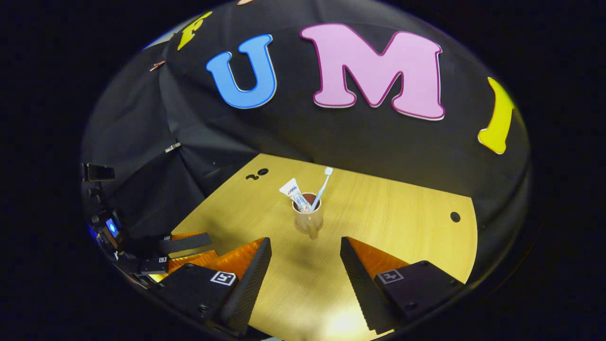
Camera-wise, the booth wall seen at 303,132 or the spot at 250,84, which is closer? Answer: The spot at 250,84.
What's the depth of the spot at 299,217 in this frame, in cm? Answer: 38.2 cm.
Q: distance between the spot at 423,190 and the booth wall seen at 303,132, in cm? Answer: 52.9 cm.
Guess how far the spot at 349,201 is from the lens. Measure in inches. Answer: 19.1 in.
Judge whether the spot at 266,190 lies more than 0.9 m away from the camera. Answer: Nope.
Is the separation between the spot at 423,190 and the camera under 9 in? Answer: Nope.
